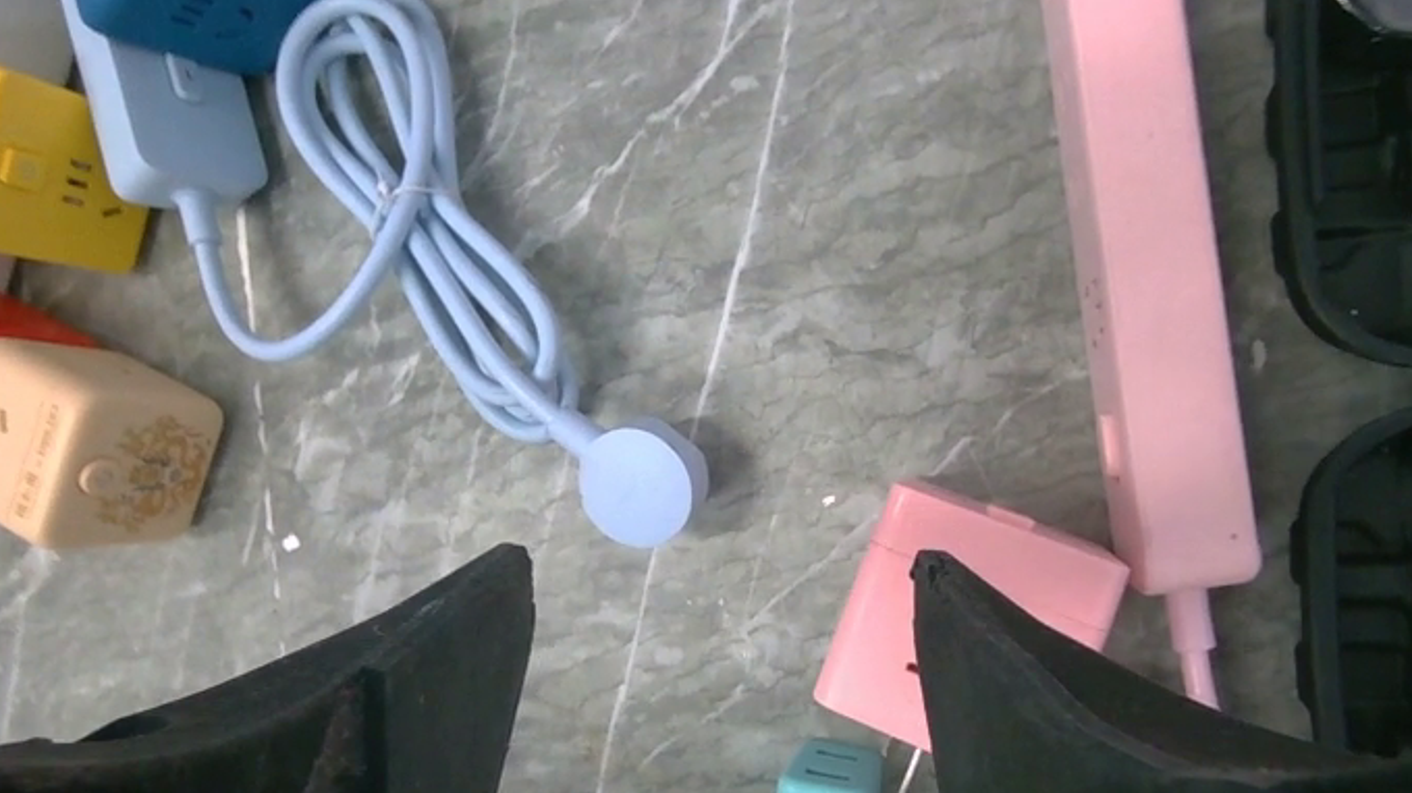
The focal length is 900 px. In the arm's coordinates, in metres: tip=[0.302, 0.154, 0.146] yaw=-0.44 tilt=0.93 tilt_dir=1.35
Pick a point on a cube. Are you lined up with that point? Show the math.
Cube: at (79, 436)
Going straight down, the gripper lands at: (860, 523)
Error right in the image ≈ -0.240 m
Error up in the image ≈ 0.028 m
Image right, in the arm's axes = (cos(yaw), sin(yaw)) = (cos(-0.44), sin(-0.44)) = (0.905, -0.426)
Image up, in the arm's axes = (-sin(yaw), cos(yaw)) = (0.426, 0.905)
Move = error right · image right + error up · image up = -0.240 · (0.905, -0.426) + 0.028 · (0.426, 0.905) = (-0.205, 0.128) m
Goal = tip + move = (0.302, 0.154) + (-0.205, 0.128) = (0.097, 0.282) m
Distance to move = √((-0.205)² + 0.128²) = 0.242 m
Lined up (within 0.02 m)? 0.242 ≥ 0.02, so no
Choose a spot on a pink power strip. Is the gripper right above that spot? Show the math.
Pink power strip: at (1205, 559)
Going straight down, the gripper lands at: (860, 523)
Error right in the image ≈ 0.092 m
Error up in the image ≈ -0.005 m
Image right, in the arm's axes = (cos(yaw), sin(yaw)) = (cos(-0.44), sin(-0.44)) = (0.905, -0.426)
Image up, in the arm's axes = (-sin(yaw), cos(yaw)) = (0.426, 0.905)
Move = error right · image right + error up · image up = 0.092 · (0.905, -0.426) + (-0.005) · (0.426, 0.905) = (0.081, -0.044) m
Goal = tip + move = (0.302, 0.154) + (0.081, -0.044) = (0.383, 0.110) m
Distance to move = √(0.081² + (-0.044)²) = 0.092 m
Lined up (within 0.02 m)? 0.092 ≥ 0.02, so no
